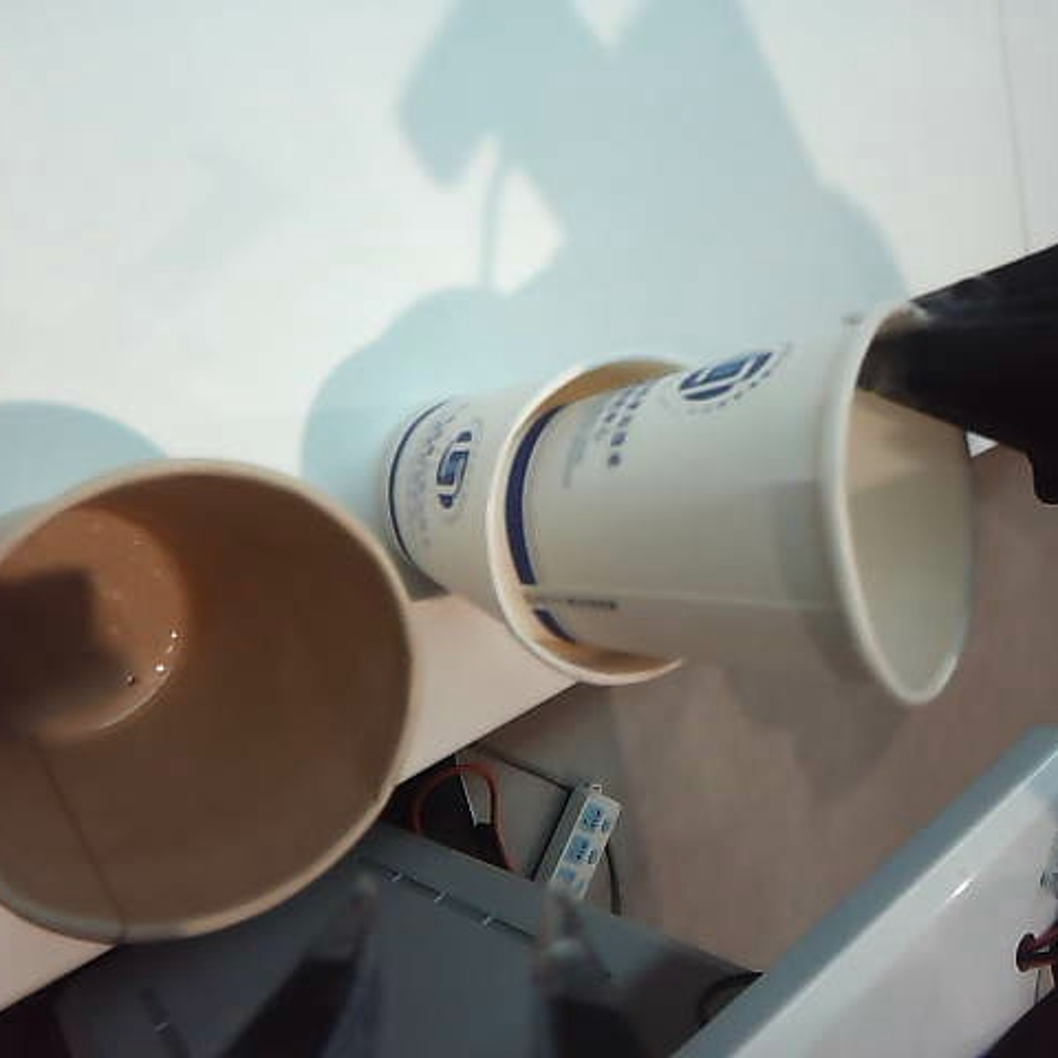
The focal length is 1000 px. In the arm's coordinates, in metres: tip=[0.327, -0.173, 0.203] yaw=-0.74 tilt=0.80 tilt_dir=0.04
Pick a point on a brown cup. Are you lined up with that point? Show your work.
Brown cup: at (166, 704)
Where the gripper would land, going straight down: (77, 699)
Error right in the image: about 0.018 m
Error up in the image: about -0.001 m
Image right, in the arm's axes = (cos(yaw), sin(yaw)) = (cos(-0.74), sin(-0.74)) = (0.738, -0.674)
Image up, in the arm's axes = (-sin(yaw), cos(yaw)) = (0.674, 0.738)
Move = error right * image right + error up * image up = 0.018 * (0.738, -0.674) + (-0.001) * (0.674, 0.738) = (0.013, -0.013) m
Goal = tip + move = (0.327, -0.173) + (0.013, -0.013) = (0.340, -0.186) m
Distance to move = sqrt(0.013^2 + (-0.013)^2) = 0.018 m
Lined up (within 0.02 m)? 0.018 < 0.02, so yes
